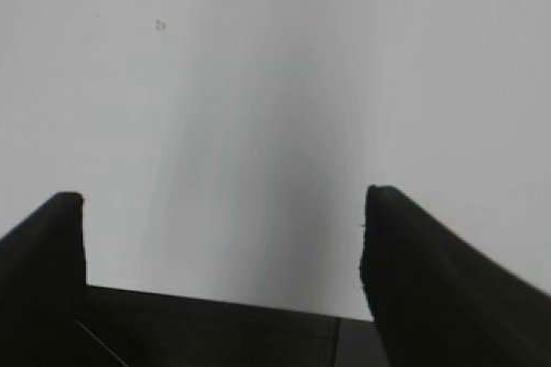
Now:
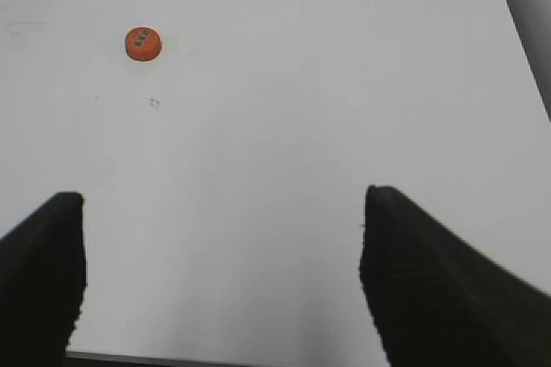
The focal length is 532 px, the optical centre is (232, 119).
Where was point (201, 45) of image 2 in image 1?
out of view
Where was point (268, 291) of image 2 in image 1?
[264, 239]
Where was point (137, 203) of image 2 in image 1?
[142, 143]
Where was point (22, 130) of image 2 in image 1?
[21, 54]
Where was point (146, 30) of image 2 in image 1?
out of view
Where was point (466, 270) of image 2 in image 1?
on the gripper
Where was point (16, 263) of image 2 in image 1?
on the gripper
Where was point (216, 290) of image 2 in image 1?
[216, 235]
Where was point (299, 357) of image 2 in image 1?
[286, 300]
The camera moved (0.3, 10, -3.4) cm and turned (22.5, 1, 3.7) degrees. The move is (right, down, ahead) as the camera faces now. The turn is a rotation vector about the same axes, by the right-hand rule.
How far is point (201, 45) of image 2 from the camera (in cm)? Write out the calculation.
Match in image 1: out of view, so can't triangulate
Depth by eye ≈ 44.7 cm
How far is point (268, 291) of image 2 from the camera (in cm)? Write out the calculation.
Match in image 1: (264, 239)
Lens distortion: small
With the camera's turn undone = (264, 239) rotated by (-22.5, -1, -3.7) degrees = (277, 491)
Disparity in y = 491 - 291 = 200 px
Pixels from centre = 491 - 119 = 372 px
Depth = (focal length · move down - pixels from centre · move ahead) / disparity = (532 · 10 - 372 · (-3.4)) / 200 = (5320 - (-1264.8)) / 200 = 6584.8 / 200 = 32.9 cm
